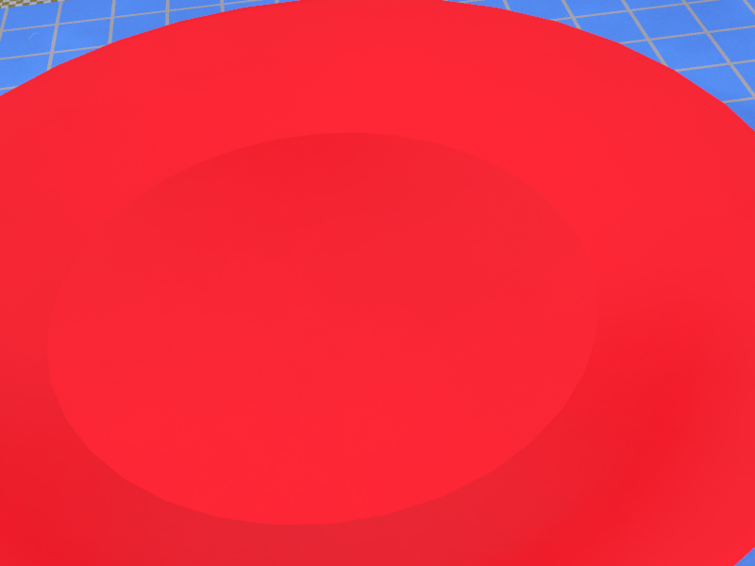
Where along the depth axis is the spot at (590, 355), counting from the camera (m)?
0.224 m
Where along the depth axis is the spot at (409, 127), counting from the camera (m)?
0.288 m
Where along the depth axis is the spot at (589, 412), counting from the camera (m)?
0.210 m
Where along the depth axis is the spot at (101, 505), counting from the camera (m)?
0.199 m
